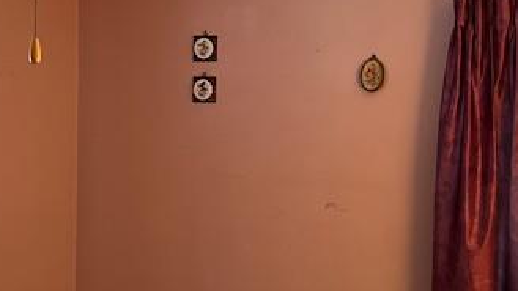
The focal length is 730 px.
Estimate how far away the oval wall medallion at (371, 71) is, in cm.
303.9
